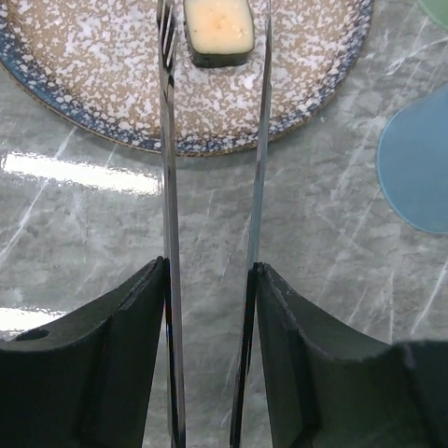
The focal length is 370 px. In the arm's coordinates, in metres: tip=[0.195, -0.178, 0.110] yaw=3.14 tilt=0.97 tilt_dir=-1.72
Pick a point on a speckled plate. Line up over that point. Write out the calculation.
Speckled plate: pixel (82, 55)
Going straight down, the gripper lands at: (185, 263)
Gap right in the image ≈ -0.071 m
Gap up in the image ≈ 0.134 m
Image right, in the arm's axes = (cos(yaw), sin(yaw)) = (cos(3.14), sin(3.14)) = (-1.000, 0.002)
Image up, in the arm's axes = (-sin(yaw), cos(yaw)) = (-0.002, -1.000)
Move = gap right * image right + gap up * image up = -0.071 * (-1.000, 0.002) + 0.134 * (-0.002, -1.000) = (0.071, -0.134) m
Goal = tip + move = (0.195, -0.178) + (0.071, -0.134) = (0.266, -0.312) m
Distance to move = sqrt(0.071^2 + (-0.134)^2) = 0.152 m
Lined up before moving (within 0.02 m)? 0.152 >= 0.02, so no
